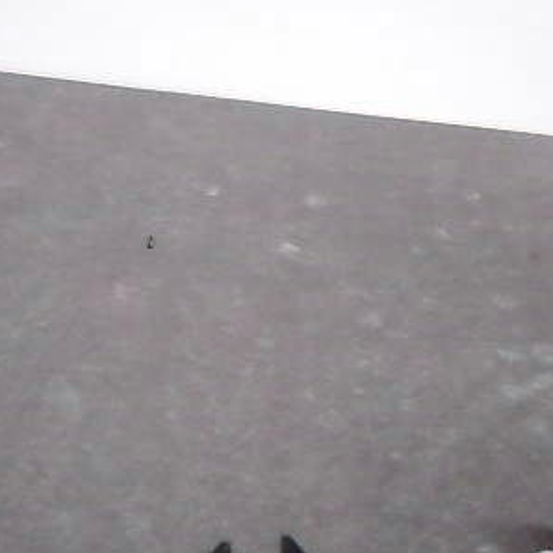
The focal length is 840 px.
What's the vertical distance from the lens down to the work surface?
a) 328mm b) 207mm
b
